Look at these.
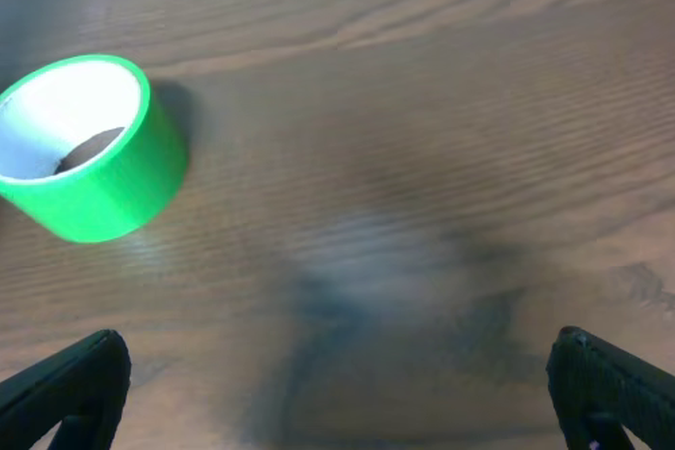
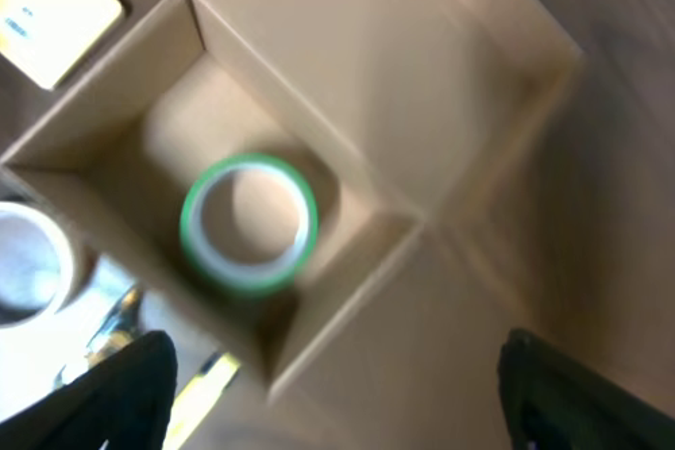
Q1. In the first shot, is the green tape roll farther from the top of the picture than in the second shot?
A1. No.

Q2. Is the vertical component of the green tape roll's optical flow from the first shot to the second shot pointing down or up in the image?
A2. Down.

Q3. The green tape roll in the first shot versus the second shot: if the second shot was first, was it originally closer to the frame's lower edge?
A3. Yes.

